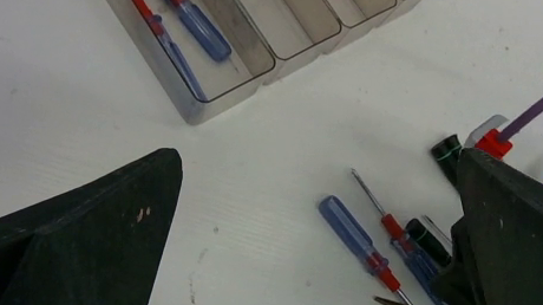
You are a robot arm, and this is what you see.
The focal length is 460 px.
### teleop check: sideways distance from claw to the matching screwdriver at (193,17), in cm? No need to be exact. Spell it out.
Twelve centimetres to the left

